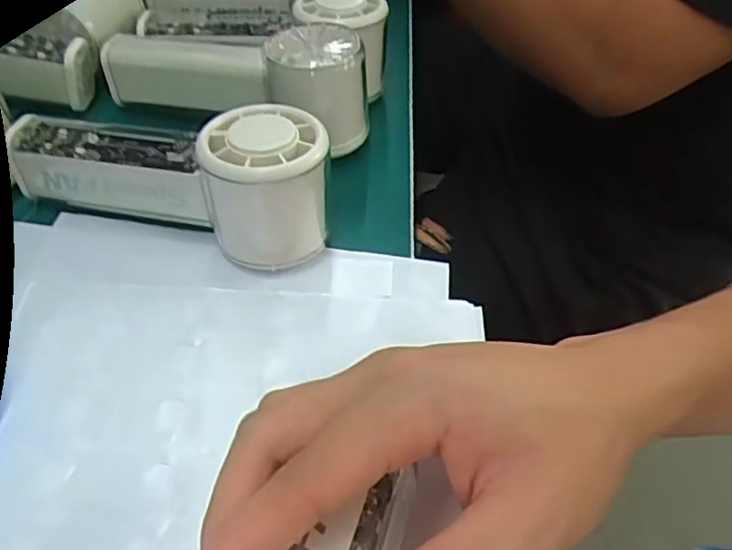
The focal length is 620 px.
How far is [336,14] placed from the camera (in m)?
0.361

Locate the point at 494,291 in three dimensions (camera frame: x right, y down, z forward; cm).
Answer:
(12.6, 1.6, 61.0)

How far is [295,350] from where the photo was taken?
0.861ft

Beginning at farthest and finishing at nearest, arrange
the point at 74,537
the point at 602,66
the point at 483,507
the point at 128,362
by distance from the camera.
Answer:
the point at 602,66
the point at 128,362
the point at 74,537
the point at 483,507

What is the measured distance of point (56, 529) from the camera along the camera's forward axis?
20.3cm

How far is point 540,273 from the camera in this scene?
60.2 centimetres

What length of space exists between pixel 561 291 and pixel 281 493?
0.488 m

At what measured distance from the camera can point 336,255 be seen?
0.308m

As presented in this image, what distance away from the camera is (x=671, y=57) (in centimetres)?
41.8

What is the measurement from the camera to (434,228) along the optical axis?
0.613m

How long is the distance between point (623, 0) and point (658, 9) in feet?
0.074

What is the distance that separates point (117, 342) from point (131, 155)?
0.091 metres

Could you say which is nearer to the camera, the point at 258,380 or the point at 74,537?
the point at 74,537

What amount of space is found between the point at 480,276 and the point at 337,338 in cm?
36.8

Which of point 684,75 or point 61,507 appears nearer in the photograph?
point 61,507

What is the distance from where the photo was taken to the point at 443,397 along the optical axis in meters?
0.167

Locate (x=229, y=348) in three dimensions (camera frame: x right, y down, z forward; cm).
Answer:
(-5.7, 3.1, 25.9)

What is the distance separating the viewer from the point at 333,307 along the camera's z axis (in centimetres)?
27.9

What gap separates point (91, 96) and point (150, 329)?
0.616ft

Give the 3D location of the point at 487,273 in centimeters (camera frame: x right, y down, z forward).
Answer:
(12.0, -0.1, 61.3)

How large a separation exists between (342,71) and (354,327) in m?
0.143

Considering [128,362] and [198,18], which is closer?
[128,362]

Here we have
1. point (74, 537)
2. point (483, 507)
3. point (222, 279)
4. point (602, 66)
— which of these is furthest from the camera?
point (602, 66)
